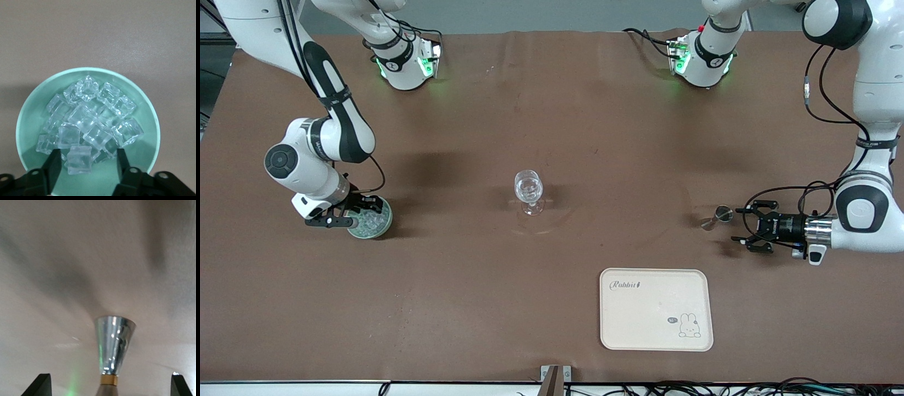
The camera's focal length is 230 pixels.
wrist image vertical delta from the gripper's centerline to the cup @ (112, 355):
Up by 1.3 cm
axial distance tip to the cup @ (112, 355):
4.0 cm
